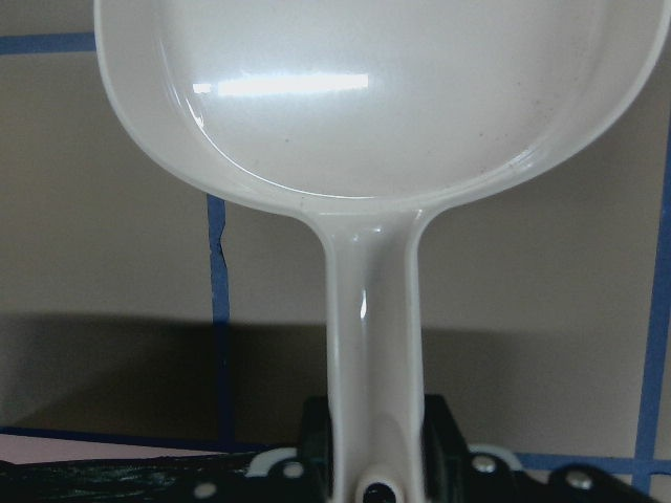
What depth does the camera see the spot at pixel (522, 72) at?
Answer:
Approx. 21.3 cm.
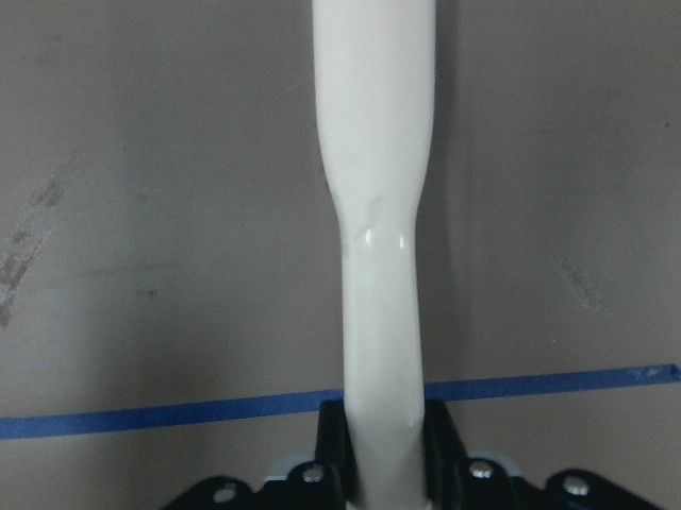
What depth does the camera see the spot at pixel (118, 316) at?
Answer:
Approx. 23.2 cm.
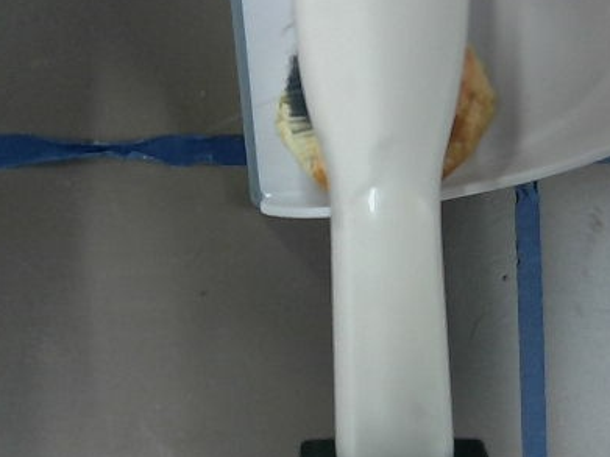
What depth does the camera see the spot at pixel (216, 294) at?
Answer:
Approx. 23.0 cm.
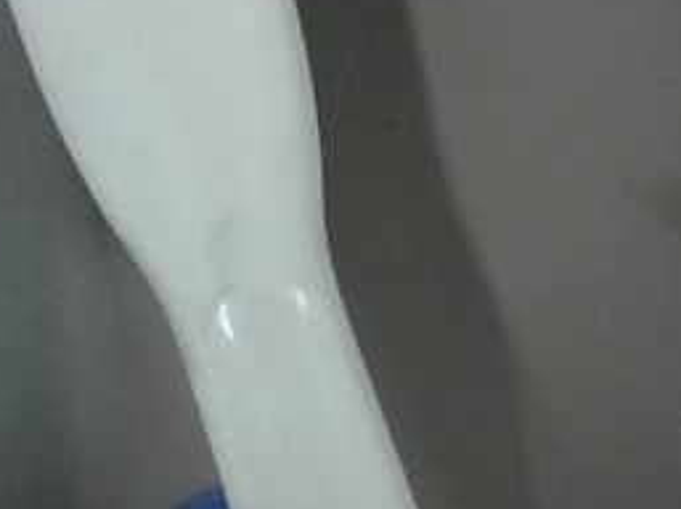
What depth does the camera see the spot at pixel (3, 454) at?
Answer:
Approx. 21.9 cm.
